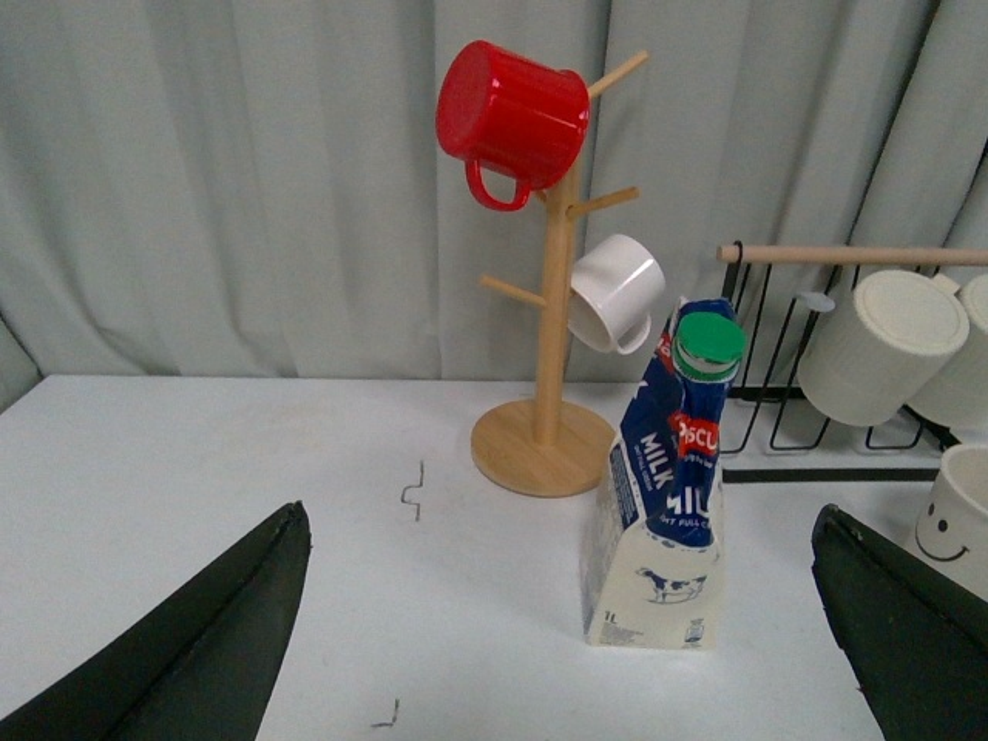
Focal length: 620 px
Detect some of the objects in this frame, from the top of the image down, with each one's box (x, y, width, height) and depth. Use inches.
- gray curtain: [0, 0, 988, 401], 19.2 in
- red mug: [435, 40, 155, 171], 13.3 in
- wooden mug tree: [471, 51, 177, 446], 20.2 in
- white mug: [568, 235, 97, 120], 17.9 in
- black dish rack: [718, 242, 270, 241], 22.6 in
- white mug: [798, 270, 171, 156], 15.9 in
- white mug: [909, 273, 79, 156], 17.7 in
- milk carton: [580, 299, 164, 351], 12.1 in
- white mug: [905, 445, 83, 154], 14.7 in

